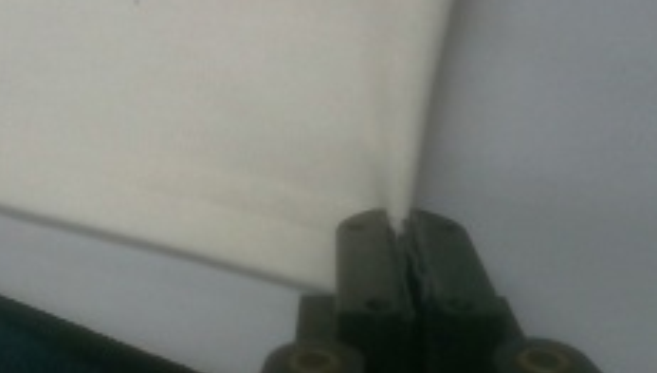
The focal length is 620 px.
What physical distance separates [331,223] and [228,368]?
0.042m

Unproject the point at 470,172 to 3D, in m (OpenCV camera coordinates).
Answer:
(0.029, -0.003, 0.125)

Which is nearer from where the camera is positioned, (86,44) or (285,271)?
(285,271)

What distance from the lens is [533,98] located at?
0.125 m

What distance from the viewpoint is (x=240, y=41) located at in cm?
11.7

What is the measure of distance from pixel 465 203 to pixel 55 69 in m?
0.096

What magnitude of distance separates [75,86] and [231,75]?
0.045m

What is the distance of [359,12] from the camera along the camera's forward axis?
0.111 metres

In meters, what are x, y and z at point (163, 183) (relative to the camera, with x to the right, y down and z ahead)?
(-0.032, 0.000, 0.120)

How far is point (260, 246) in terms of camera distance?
0.110m

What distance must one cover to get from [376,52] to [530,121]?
0.122 feet

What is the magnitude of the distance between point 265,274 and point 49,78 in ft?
0.239

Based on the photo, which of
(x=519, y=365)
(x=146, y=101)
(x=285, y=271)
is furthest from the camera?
(x=146, y=101)

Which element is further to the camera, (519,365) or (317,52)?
(317,52)

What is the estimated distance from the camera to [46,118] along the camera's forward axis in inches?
5.55

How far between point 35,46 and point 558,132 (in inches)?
4.58

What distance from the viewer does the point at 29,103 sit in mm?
142

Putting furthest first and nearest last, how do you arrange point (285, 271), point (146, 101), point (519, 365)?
point (146, 101) > point (285, 271) > point (519, 365)

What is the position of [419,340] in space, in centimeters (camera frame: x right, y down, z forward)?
(1.2, 2.0, 8.0)

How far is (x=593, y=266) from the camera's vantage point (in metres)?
0.118

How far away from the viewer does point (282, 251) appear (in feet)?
0.357

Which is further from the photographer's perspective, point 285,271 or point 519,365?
point 285,271

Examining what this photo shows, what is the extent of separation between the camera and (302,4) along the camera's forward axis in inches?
4.50
